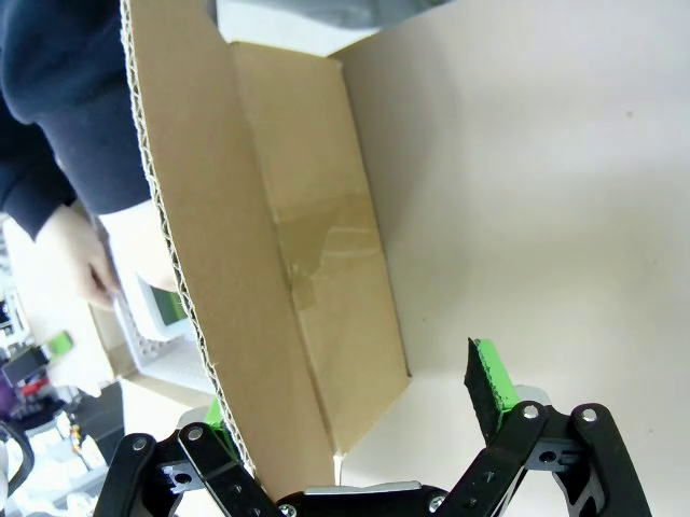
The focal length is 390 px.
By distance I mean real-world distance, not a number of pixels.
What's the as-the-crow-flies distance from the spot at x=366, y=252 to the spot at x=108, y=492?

Roughly 0.212 m.

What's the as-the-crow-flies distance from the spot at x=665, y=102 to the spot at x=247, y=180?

Roughly 0.229 m.

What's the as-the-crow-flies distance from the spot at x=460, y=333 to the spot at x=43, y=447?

Roughly 3.292 m.

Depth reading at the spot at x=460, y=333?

That's 0.271 m.

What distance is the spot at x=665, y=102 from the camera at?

Estimated at 0.154 m.

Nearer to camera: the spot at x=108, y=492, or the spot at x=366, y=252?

The spot at x=108, y=492 sits closer.

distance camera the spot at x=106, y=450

1.951 m, roughly.

